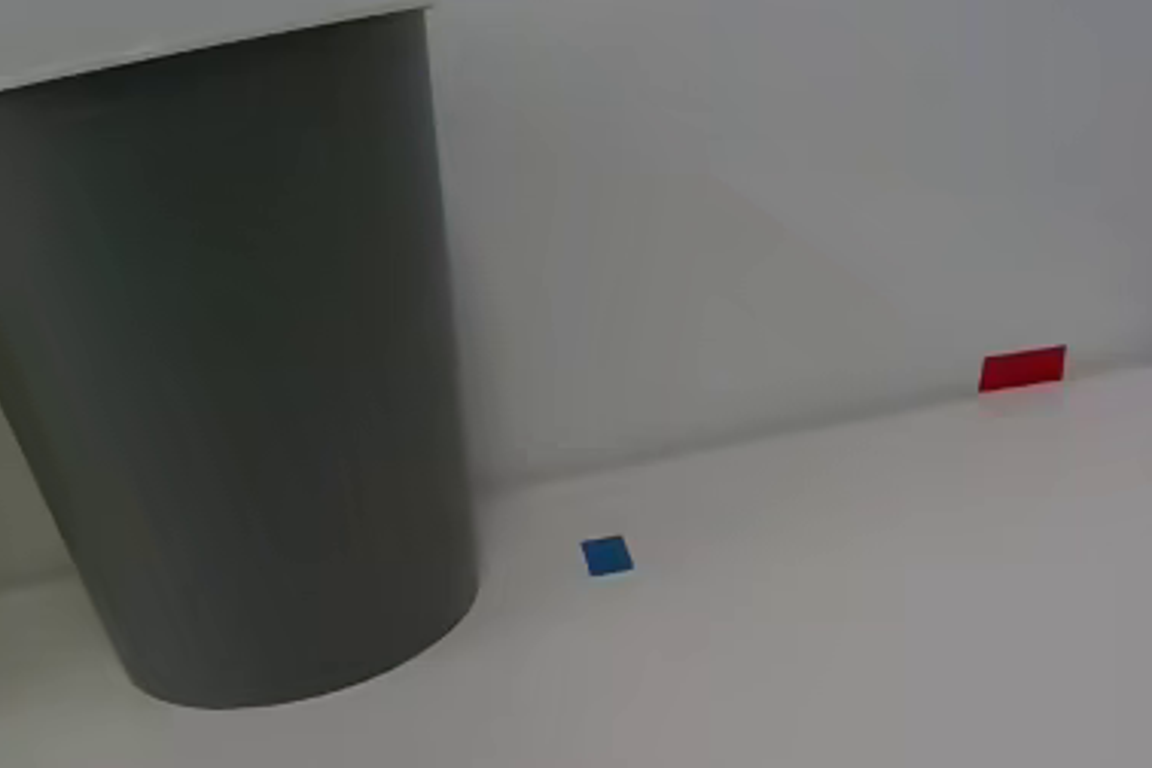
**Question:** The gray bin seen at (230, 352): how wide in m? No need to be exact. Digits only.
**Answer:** 0.16

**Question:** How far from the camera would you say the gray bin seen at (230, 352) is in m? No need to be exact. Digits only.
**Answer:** 0.39

